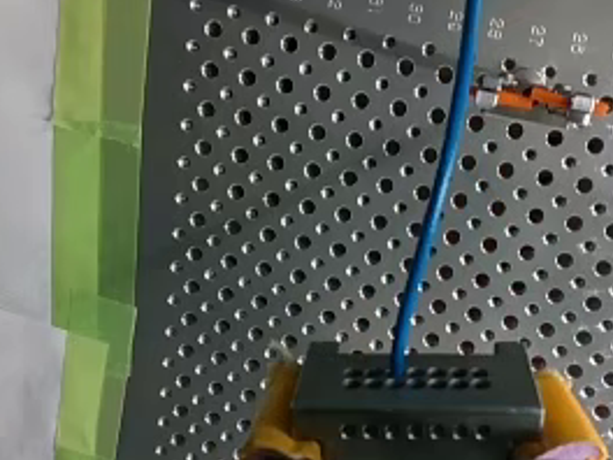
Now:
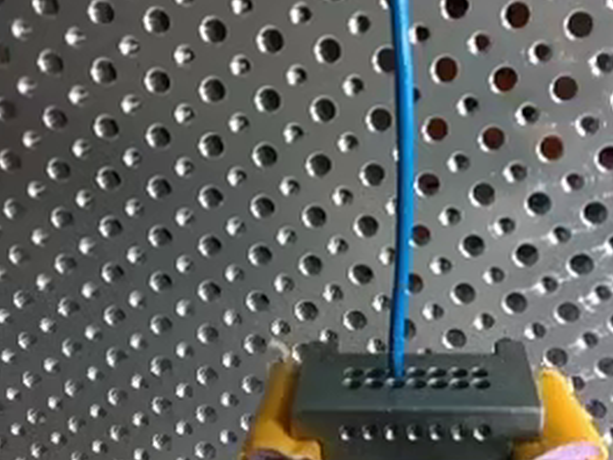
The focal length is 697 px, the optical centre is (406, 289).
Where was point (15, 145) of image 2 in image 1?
[218, 410]
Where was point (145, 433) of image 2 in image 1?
out of view
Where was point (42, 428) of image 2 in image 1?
out of view
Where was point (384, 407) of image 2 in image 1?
moved
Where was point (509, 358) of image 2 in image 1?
on the gripper
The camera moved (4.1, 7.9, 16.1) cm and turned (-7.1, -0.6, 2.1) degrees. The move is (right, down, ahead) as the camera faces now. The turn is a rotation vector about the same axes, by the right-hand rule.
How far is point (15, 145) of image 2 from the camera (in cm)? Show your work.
Match in image 1: (218, 410)
Lens distortion: small
Corrected for the turn = (218, 410) rotated by (7.1, 0.6, -2.1) degrees = (231, 329)
Shift in x = 231 − 15 = 216 px
Pixels from centre = 231 − 406 = -175 px
Depth = (focal length × move right − pixels from centre × move ahead) ÷ shift = (697 × 4.1 − (-175) × 16.1) ÷ 216 = (2857.7 − (-2817.5)) ÷ 216 = 5675.2 ÷ 216 = 26.3 cm
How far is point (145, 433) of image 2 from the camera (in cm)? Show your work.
Match in image 1: out of view, so can't triangulate
Estimated depth ≈ 31.6 cm
